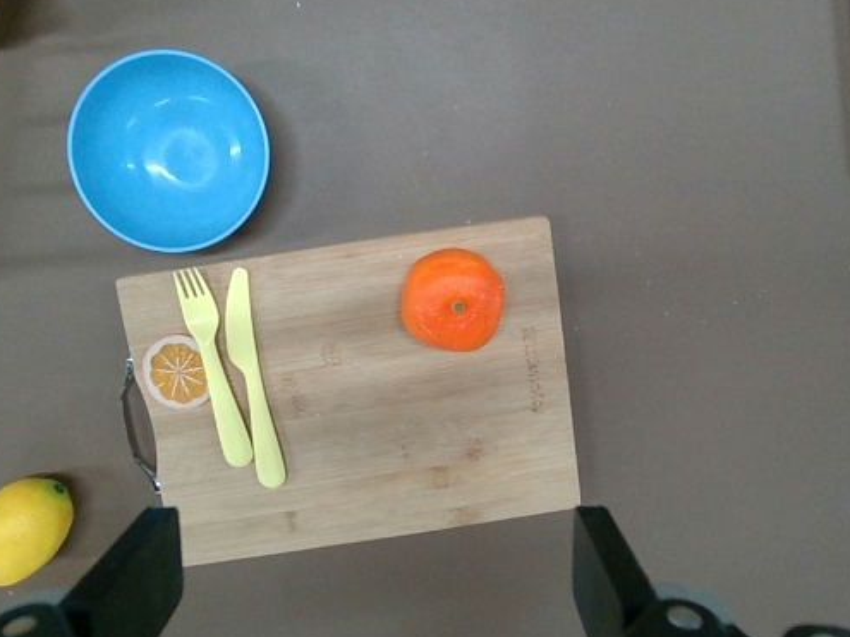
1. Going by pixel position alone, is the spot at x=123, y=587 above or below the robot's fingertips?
below
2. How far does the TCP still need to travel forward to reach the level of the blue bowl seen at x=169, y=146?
330 mm
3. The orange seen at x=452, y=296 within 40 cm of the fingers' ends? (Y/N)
Y
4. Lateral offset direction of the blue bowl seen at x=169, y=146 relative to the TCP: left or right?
left
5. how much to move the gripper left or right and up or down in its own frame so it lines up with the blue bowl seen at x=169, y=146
left by 174 mm and up by 124 mm
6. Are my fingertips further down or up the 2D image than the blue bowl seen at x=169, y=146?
down
